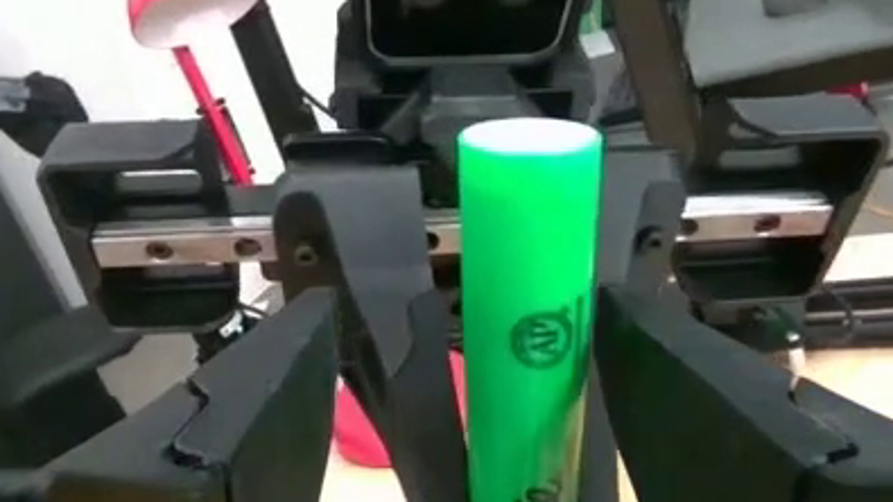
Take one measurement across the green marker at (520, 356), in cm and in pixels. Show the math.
Actual size: about 1.6 cm
Endpoints: (465, 352), (587, 361)
Size in the image = sqrt((587 - 465)^2 + (361 - 352)^2) = 122 px
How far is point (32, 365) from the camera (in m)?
1.864
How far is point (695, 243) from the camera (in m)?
0.189
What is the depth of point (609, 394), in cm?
9.8
